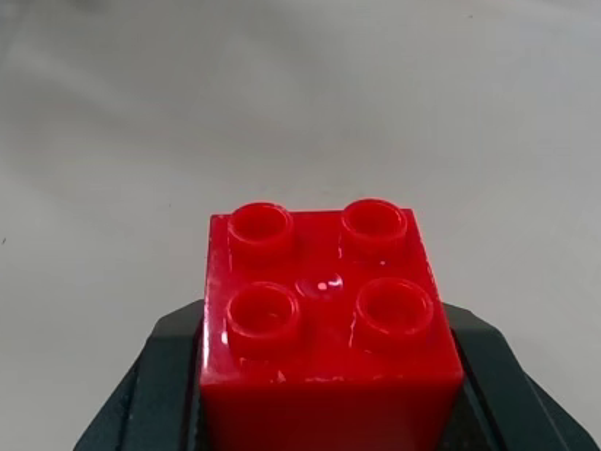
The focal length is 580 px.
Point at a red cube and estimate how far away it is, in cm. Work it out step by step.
Position in the image: (331, 372)
Endpoints: (201, 359), (455, 354)
Size in pixels = √((455 − 201)² + (359 − 354)²) = 254 px
Actual size ≈ 3.1 cm
Distance = focal length × actual size ÷ size in pixels = 580 × 3.1 ÷ 254 = 7.1 cm
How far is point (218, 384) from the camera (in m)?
0.07
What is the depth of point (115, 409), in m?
0.07
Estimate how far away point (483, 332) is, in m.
0.08
